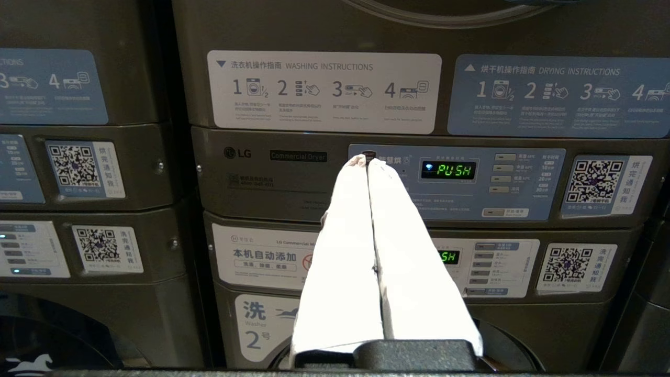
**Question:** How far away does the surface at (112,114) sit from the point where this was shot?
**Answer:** About 46.5 centimetres

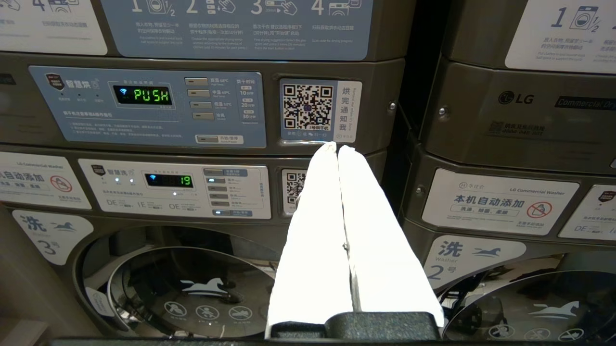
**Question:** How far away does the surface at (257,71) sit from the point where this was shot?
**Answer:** About 36.7 centimetres

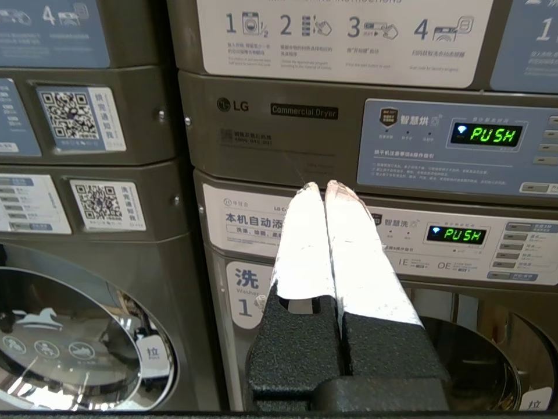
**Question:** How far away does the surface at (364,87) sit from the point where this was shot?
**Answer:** About 39.5 centimetres

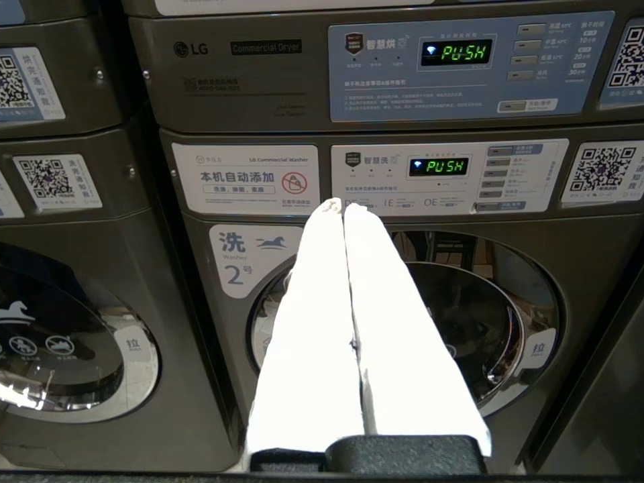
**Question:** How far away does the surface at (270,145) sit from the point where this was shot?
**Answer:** About 54.0 centimetres

